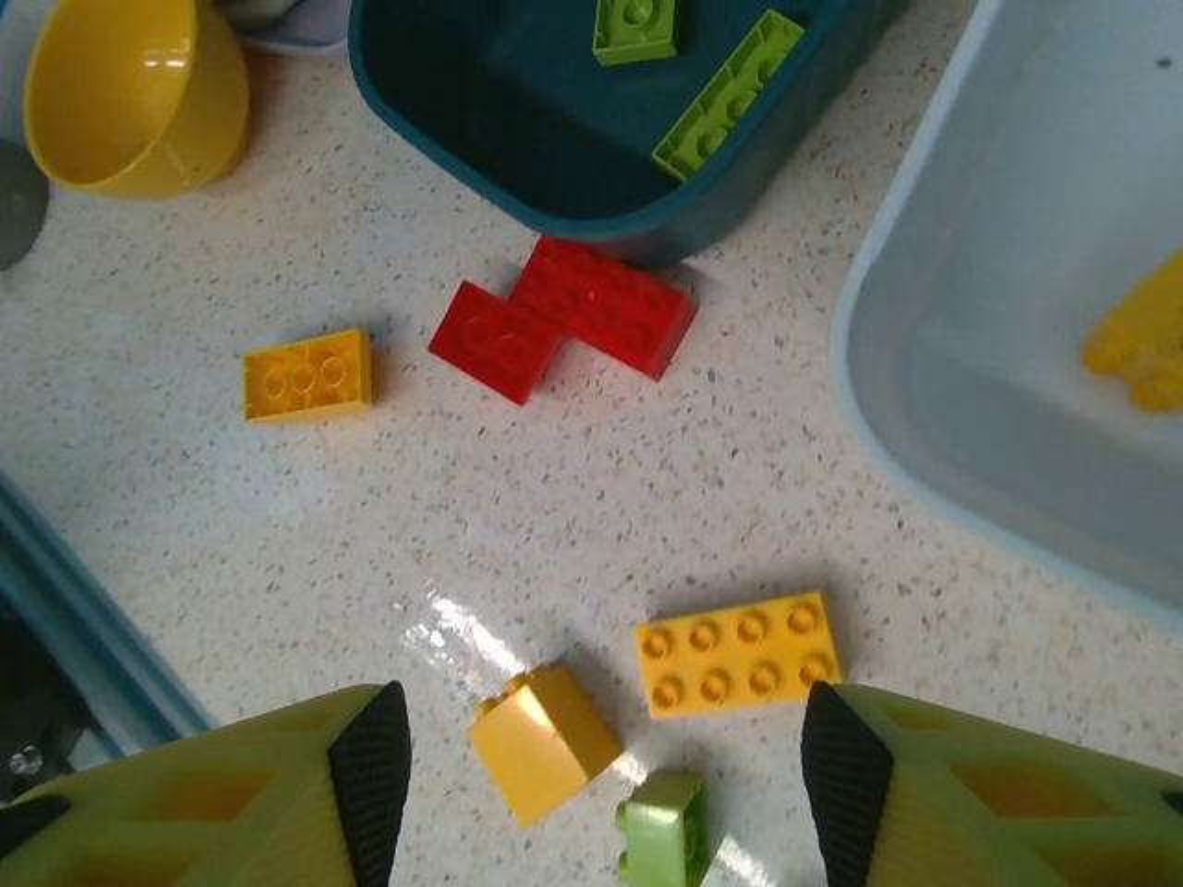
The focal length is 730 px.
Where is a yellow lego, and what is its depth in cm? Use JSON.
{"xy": [540, 738], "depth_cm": 24.2}
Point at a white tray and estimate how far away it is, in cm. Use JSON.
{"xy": [1032, 204], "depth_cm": 22.7}
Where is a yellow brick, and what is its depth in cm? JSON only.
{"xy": [315, 377], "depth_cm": 30.7}
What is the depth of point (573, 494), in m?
0.280
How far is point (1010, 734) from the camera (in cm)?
7.3
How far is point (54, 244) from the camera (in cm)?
41.6
